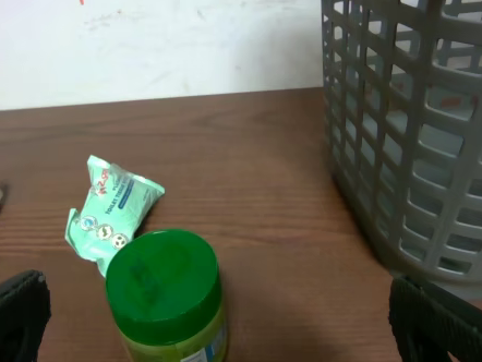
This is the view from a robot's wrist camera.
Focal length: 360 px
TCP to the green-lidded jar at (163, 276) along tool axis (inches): 3.3
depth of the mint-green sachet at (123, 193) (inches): 13.4
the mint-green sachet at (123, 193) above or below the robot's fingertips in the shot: above
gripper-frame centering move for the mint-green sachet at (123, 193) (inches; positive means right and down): [-3.5, 4.0]
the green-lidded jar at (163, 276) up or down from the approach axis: down
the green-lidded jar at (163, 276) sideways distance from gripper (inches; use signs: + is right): -1.2
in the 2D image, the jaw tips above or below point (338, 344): above
